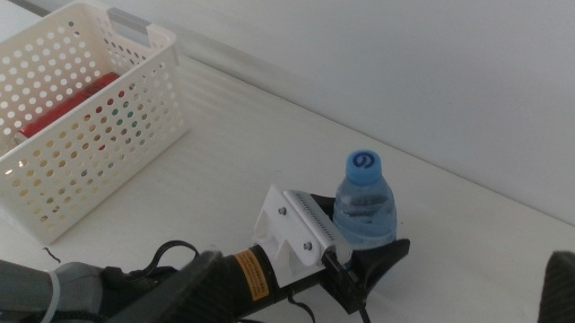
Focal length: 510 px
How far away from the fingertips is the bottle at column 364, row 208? approximately 33.4 centimetres
